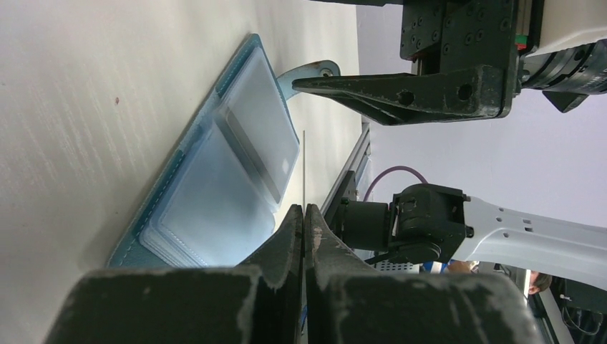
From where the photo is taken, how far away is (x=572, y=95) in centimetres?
21.2

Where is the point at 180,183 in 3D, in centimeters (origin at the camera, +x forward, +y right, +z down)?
(13.1, -5.4, 0.4)

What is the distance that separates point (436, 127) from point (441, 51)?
1.541 feet

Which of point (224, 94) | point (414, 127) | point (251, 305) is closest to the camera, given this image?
point (251, 305)

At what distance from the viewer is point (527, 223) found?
334 millimetres

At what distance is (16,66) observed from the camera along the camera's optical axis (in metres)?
0.084

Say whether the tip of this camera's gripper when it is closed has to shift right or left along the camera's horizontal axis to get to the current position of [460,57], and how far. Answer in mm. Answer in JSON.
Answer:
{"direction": "right", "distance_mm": 84}

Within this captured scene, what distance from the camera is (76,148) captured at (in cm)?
9.9

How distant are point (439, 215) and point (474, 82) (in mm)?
226

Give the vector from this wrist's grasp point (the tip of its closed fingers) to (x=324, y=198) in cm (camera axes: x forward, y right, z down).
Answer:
(21.9, 2.1, 1.1)

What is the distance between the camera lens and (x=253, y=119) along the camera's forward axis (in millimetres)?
183

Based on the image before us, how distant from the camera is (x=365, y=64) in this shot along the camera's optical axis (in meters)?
0.599

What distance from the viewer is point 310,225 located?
11.0 cm

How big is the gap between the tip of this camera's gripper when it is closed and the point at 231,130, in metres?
0.059

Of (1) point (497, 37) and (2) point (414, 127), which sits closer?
(1) point (497, 37)

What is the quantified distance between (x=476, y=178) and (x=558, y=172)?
0.450 ft

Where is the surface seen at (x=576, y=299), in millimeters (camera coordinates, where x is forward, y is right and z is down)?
(742, 649, 307)

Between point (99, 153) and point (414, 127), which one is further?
point (414, 127)

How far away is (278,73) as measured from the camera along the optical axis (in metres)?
0.238

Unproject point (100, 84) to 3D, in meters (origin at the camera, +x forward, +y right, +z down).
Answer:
(0.106, -0.072, -0.031)

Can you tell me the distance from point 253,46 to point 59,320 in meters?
0.185

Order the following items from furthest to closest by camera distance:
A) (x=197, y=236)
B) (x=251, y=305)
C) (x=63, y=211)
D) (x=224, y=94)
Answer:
(x=224, y=94) > (x=197, y=236) > (x=63, y=211) > (x=251, y=305)

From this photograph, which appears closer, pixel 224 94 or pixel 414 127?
pixel 224 94

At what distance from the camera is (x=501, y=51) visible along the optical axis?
0.465 feet

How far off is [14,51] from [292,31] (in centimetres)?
20.8

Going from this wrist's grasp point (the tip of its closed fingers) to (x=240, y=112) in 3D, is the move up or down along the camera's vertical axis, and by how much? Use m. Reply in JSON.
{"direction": "up", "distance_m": 0.052}

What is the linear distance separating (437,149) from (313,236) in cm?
59.9
